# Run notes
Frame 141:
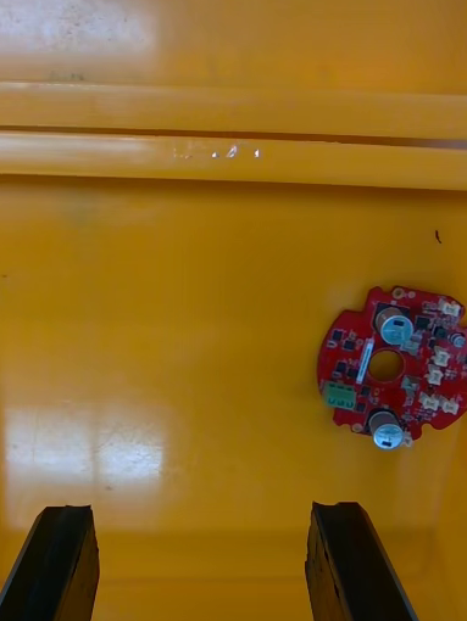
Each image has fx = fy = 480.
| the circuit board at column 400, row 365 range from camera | 28 cm |
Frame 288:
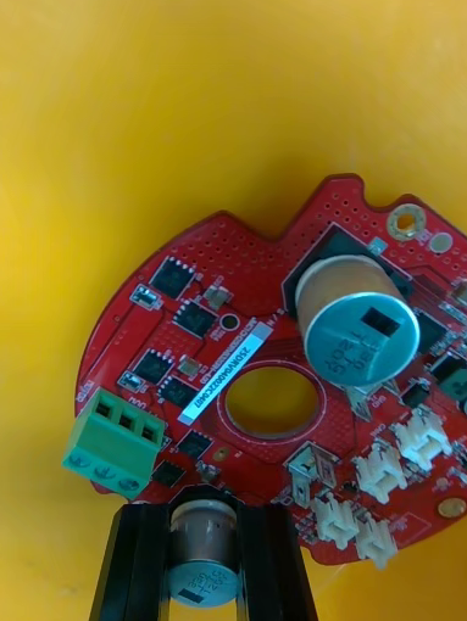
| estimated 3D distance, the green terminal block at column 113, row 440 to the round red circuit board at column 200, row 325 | 3 cm |
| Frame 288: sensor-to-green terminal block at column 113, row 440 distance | 9 cm |
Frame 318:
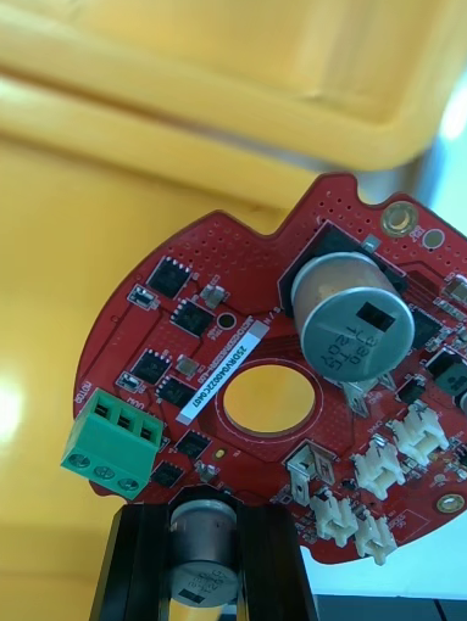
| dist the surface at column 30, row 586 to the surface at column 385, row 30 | 36 cm |
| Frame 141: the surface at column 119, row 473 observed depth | 29 cm |
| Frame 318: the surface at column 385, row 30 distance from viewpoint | 21 cm |
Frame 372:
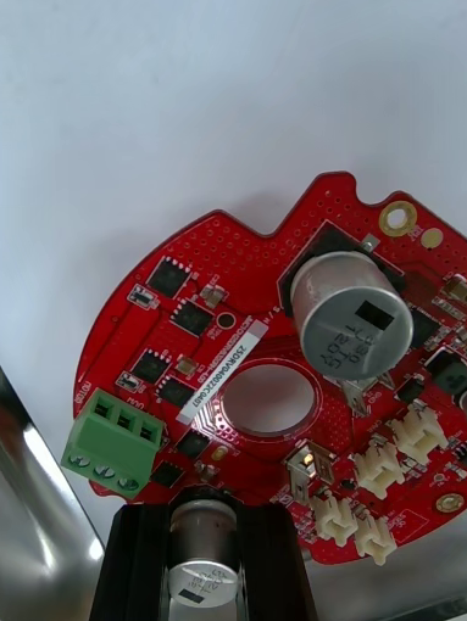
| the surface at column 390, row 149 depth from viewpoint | 10 cm |
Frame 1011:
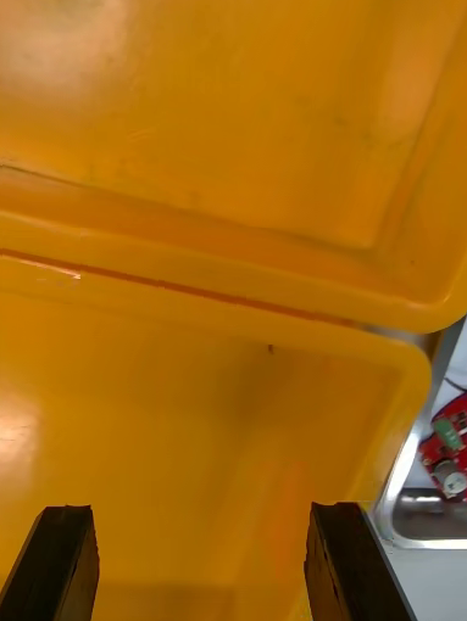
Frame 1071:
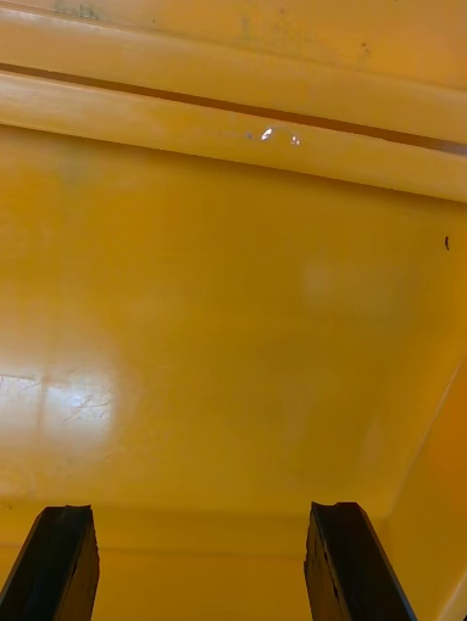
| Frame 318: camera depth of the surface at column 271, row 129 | 15 cm |
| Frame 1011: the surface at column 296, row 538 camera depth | 30 cm |
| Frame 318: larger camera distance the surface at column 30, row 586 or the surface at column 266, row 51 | The surface at column 30, row 586 |
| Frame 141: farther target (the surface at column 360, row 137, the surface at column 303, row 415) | The surface at column 303, row 415 |
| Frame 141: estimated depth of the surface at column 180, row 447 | 29 cm |
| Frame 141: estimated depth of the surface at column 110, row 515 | 30 cm |
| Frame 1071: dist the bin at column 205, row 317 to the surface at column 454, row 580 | 20 cm |
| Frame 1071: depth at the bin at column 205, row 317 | 25 cm |
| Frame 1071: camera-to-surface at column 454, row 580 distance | 28 cm |
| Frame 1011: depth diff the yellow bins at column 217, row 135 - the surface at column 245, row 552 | -12 cm |
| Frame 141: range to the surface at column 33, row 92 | 16 cm |
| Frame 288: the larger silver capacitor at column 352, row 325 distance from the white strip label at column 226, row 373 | 3 cm |
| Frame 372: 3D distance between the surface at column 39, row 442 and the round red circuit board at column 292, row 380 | 7 cm |
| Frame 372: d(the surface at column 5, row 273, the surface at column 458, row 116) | 10 cm |
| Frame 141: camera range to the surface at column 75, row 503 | 30 cm |
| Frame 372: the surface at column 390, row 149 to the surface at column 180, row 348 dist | 6 cm |
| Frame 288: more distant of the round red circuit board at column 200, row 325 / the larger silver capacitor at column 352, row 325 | The round red circuit board |
